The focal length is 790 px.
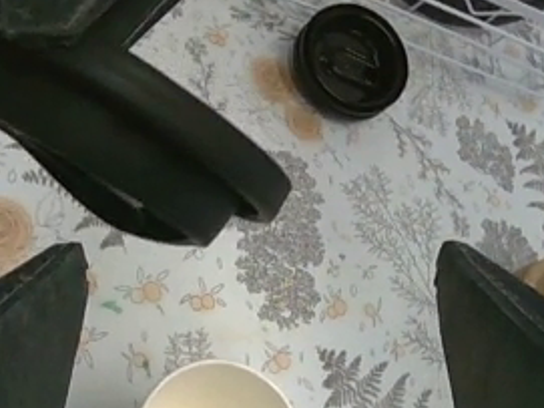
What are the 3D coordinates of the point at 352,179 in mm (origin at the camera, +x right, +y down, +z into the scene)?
(60, -19, 593)

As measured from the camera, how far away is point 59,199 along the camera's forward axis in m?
0.486

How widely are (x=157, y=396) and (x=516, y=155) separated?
415mm

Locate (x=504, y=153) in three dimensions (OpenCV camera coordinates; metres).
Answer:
(0.200, -0.044, 0.678)

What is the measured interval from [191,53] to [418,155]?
19.9 cm

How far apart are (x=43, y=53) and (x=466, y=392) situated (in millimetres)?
91

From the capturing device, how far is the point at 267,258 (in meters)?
0.533

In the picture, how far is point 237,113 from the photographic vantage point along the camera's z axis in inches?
22.49

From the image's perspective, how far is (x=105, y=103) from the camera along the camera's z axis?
0.444 ft

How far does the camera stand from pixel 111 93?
5.25 inches

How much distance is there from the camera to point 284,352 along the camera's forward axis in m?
0.511

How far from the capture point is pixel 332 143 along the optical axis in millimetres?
598

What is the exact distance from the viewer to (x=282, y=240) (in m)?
0.545

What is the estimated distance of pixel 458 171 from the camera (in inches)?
25.39

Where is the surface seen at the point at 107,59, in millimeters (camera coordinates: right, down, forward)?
(-28, -25, 133)

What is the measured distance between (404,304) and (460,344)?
0.442m

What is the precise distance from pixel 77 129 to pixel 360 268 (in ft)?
1.445
